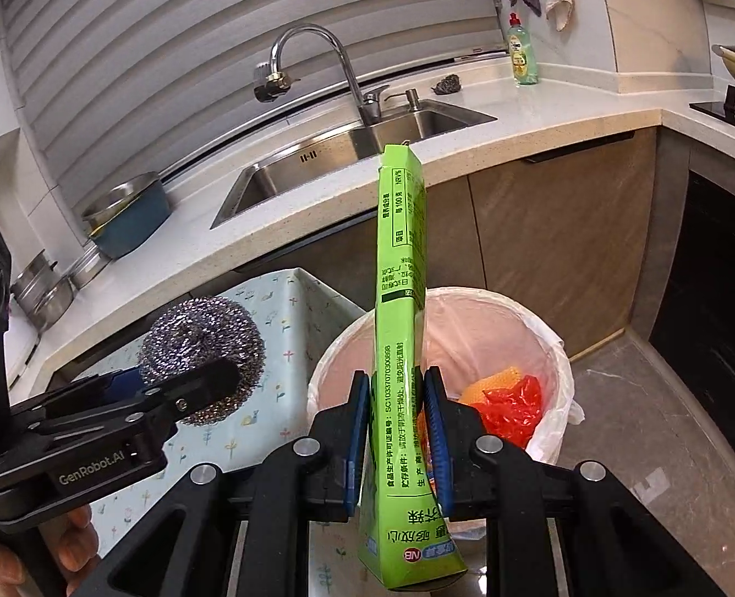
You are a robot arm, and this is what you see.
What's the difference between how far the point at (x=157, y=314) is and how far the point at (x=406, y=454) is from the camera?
Approx. 44.2 cm
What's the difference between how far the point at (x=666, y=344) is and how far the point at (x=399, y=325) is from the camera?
Approx. 60.5 cm
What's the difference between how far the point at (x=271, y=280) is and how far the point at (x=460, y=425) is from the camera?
Approx. 40.6 cm
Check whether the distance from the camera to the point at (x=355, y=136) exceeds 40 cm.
Yes
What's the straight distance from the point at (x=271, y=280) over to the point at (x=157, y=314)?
Approx. 24.7 cm
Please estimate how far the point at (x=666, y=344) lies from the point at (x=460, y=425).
Approx. 105.9 cm
